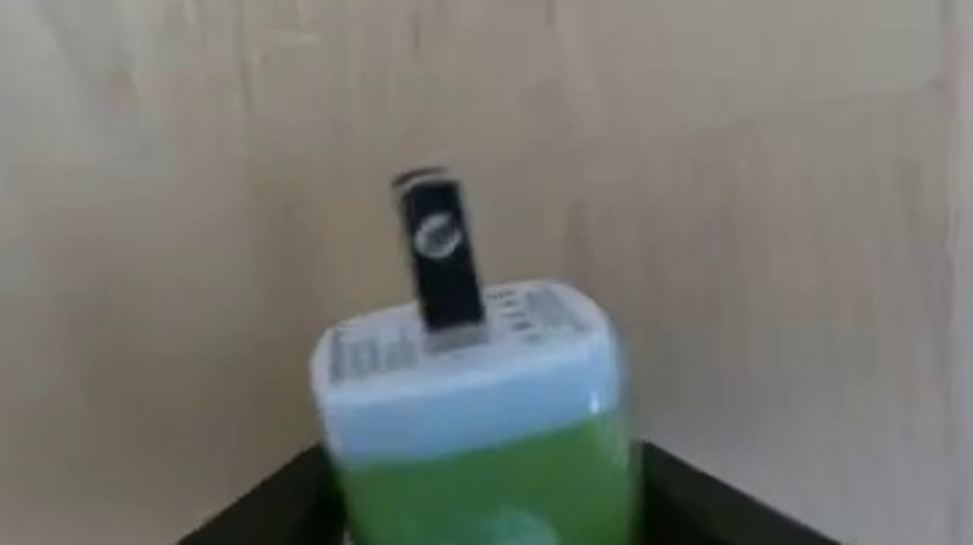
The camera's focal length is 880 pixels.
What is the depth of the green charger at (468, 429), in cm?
7.9
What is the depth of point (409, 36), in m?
0.091
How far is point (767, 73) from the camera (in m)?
0.096
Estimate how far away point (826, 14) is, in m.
0.095
